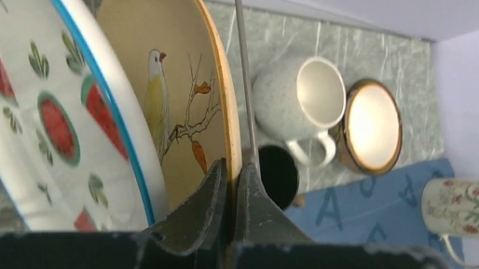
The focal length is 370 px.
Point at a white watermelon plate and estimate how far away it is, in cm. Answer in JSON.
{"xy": [39, 107], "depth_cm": 20.0}
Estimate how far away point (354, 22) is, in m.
0.589
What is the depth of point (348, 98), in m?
0.454
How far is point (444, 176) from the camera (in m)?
0.700
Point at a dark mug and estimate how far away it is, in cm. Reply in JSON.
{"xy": [279, 174], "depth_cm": 36.6}
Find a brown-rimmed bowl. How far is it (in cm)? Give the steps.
Pixel: (371, 126)
Endpoints: (366, 174), (373, 79)
Size in the image = √((373 − 366)² + (174 − 79)²) = 95 px
True size ≈ 12.6 cm
Depth = focal length × true size / size in the image = 370 × 12.6 / 95 = 49.1 cm
